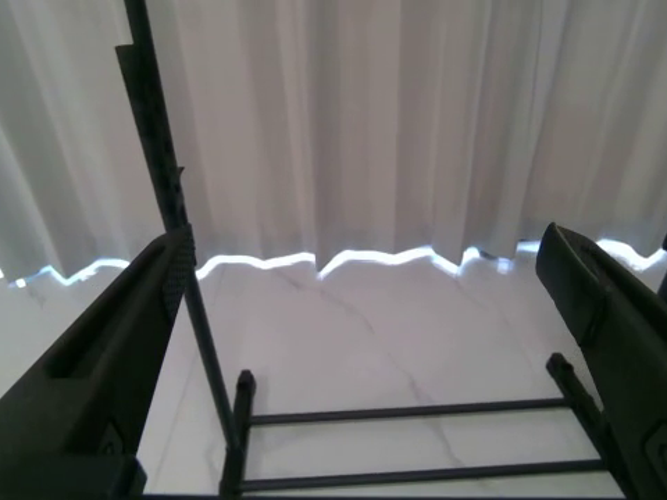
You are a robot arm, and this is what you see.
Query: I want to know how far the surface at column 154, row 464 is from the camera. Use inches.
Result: 34.1 inches
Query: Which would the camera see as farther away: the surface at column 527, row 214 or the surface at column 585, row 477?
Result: the surface at column 527, row 214
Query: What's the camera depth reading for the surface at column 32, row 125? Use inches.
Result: 47.4 inches
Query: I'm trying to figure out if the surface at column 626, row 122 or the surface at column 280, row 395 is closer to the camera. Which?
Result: the surface at column 280, row 395
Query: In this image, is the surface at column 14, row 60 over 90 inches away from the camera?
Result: no
